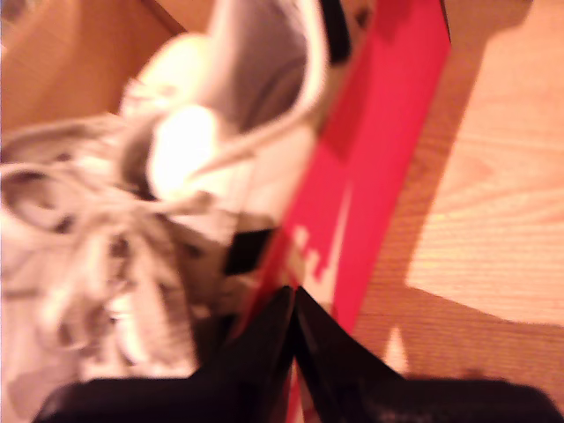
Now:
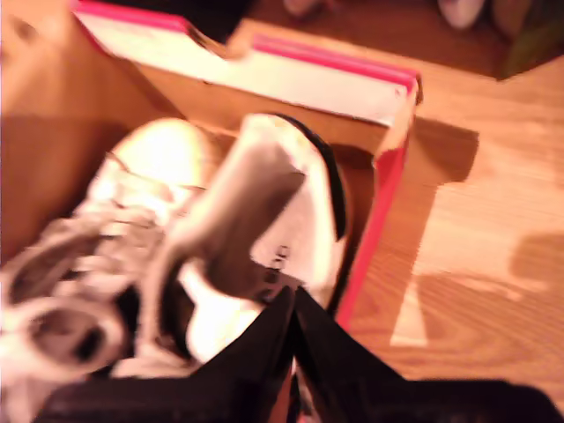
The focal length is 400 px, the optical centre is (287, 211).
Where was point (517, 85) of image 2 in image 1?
out of view
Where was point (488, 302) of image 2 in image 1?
out of view
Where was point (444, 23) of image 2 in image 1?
out of view
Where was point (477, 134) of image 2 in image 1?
out of view
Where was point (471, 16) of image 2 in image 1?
out of view
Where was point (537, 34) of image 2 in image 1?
out of view
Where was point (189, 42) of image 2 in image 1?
out of view
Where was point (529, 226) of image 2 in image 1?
out of view
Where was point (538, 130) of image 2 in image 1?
out of view
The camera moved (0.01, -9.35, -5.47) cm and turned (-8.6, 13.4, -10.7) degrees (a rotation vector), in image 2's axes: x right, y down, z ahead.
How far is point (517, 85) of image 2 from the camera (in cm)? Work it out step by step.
Same point in image 1: out of view, so can't triangulate
Depth by eye ~ 28.9 cm
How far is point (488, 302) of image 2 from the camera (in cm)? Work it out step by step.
Same point in image 1: out of view, so can't triangulate
Depth by eye ~ 24.1 cm
